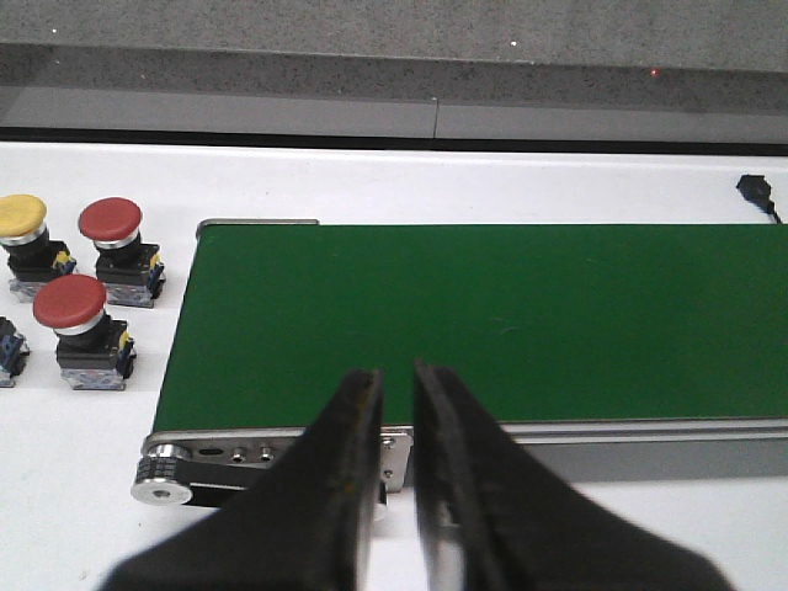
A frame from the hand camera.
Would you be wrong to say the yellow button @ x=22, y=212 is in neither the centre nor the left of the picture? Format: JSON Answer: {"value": "yes"}
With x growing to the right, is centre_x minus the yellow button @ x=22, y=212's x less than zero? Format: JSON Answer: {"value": "no"}
